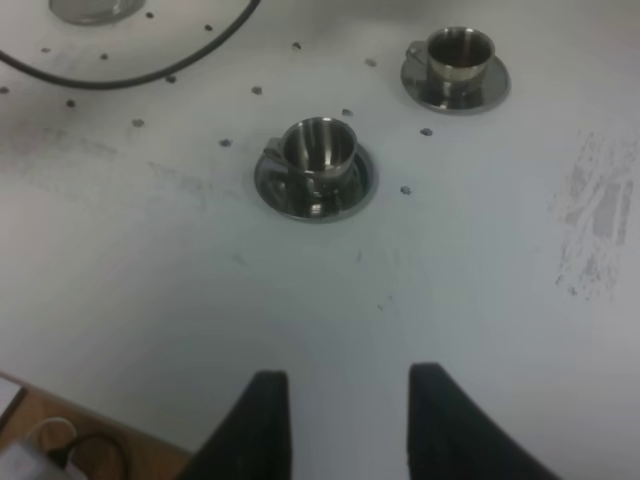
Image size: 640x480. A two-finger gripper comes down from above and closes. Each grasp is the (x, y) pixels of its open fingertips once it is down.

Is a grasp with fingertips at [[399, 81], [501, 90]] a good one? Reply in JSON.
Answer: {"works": true}

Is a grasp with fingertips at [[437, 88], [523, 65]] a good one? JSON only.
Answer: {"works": false, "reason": "finger_hits_object"}

